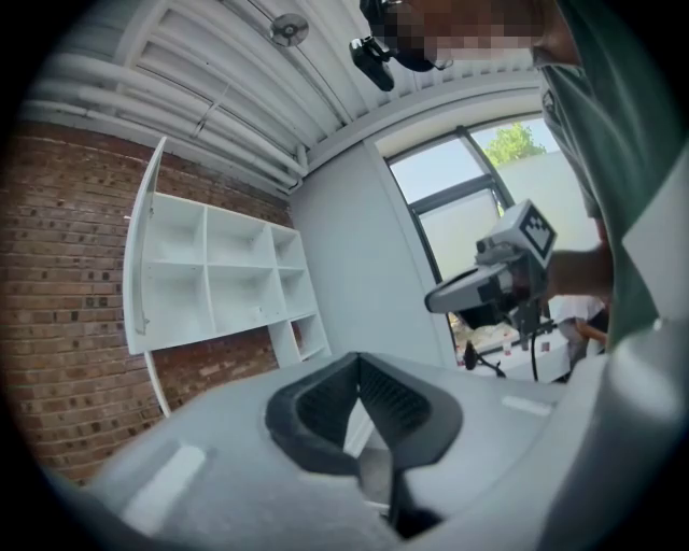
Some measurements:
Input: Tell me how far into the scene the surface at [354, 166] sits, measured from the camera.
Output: about 1.37 m
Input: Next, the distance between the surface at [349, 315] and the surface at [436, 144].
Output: about 1.96 m
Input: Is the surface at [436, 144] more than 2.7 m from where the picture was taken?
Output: no
